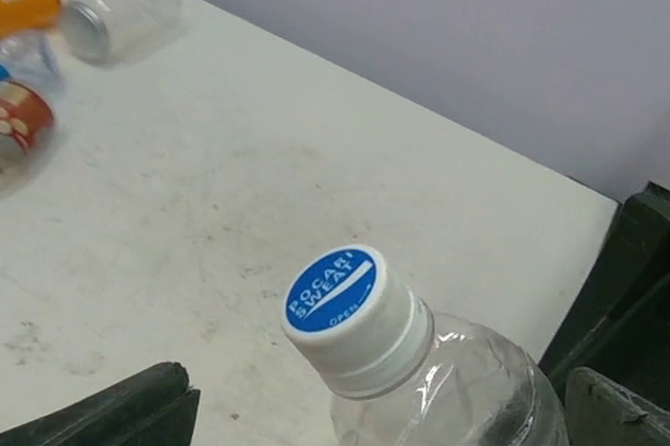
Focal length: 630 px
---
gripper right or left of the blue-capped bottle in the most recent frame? left
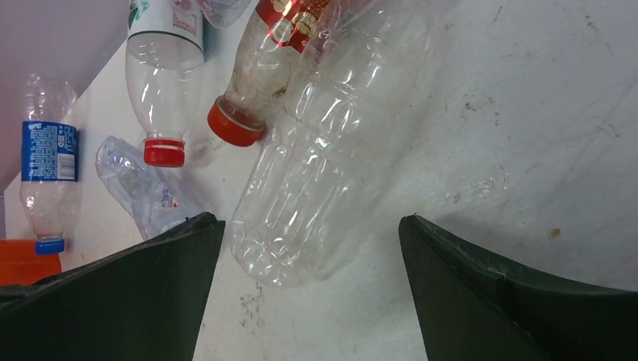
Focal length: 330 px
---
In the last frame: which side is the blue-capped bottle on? left
